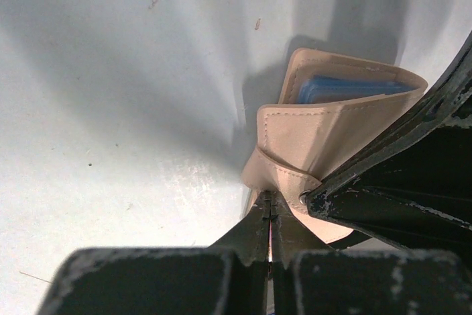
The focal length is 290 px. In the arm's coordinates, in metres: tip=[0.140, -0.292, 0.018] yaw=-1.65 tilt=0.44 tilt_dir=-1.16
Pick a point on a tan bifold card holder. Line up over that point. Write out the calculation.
Tan bifold card holder: pixel (312, 134)
Spot straight below the gripper: (263, 184)
Offset right in the picture: about 0.019 m
Offset up in the picture: about 0.036 m
Picture right, in the arm's axes = (cos(yaw), sin(yaw)) = (cos(-1.65), sin(-1.65)) = (-0.079, -0.997)
Picture up, in the arm's axes = (-sin(yaw), cos(yaw)) = (0.997, -0.079)
Move = offset right * picture right + offset up * picture up = 0.019 * (-0.079, -0.997) + 0.036 * (0.997, -0.079) = (0.034, -0.022) m
New position = tip + move = (0.140, -0.292) + (0.034, -0.022) = (0.174, -0.314) m
Distance to move = sqrt(0.034^2 + (-0.022)^2) = 0.040 m
Lined up to begin with (within 0.02 m)? 0.040 >= 0.02, so no
